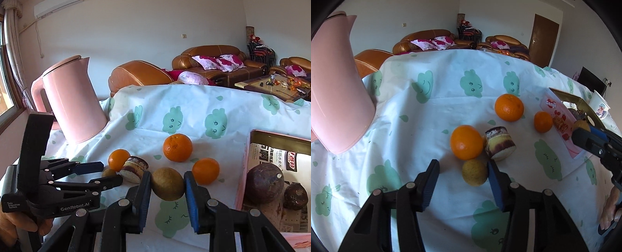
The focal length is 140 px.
**Question:** What distance is the small brown fruit at (x=109, y=172) from the camera at (cm)? Leave out the unit.
**Answer:** 20.1

**Question:** Is pixel (x=281, y=198) in excess of 8 cm from the lens? Answer yes or no.
**Answer:** Yes.

**Question:** What's the distance to pixel (x=235, y=148) from the camera position (cm)? Leave out the unit.
**Answer:** 21.1

**Question:** Camera distance of pixel (x=267, y=114) (cm)? Leave out the unit.
**Answer:** 20.6

**Question:** So how far away from us is pixel (x=158, y=65) in this picture (cm)? Leave out the unit.
**Answer:** 246.3

**Question:** Which is further off, pixel (x=114, y=70) or pixel (x=274, y=135)?
**Answer:** pixel (x=114, y=70)

**Question:** Checking: how far is pixel (x=232, y=53) from my camera right now (cm)? Leave out the unit.
**Answer:** 263.7

